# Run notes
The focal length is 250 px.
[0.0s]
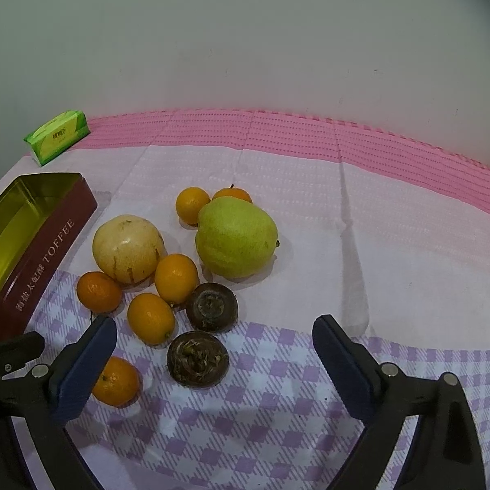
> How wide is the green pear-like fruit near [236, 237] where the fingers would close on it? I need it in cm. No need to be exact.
7 cm
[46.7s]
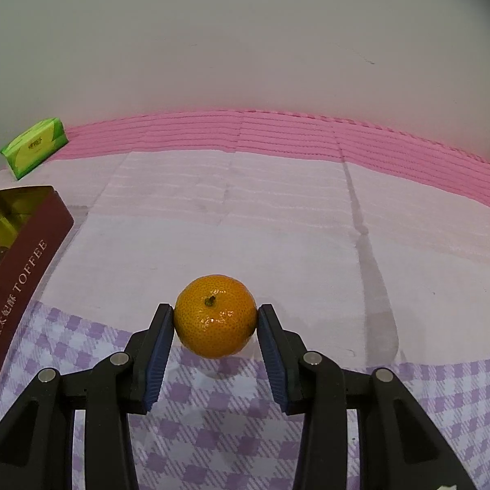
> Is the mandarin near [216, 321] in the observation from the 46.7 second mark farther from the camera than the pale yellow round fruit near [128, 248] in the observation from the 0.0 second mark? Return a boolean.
False
